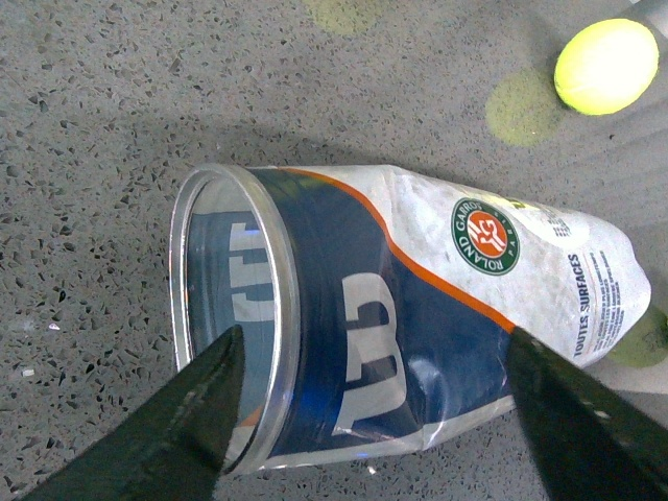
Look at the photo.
The image puts the can at column 379, row 284 at a depth of 4.4 inches.
The fingertips will meet the ball at column 609, row 65 after a gripper-frame move of 7.2 inches right, 1.6 inches up and 9.4 inches forward.
In the wrist camera view, aligning the jaws with the can at column 379, row 284 takes a move of 0.1 inches right and 0.3 inches up.
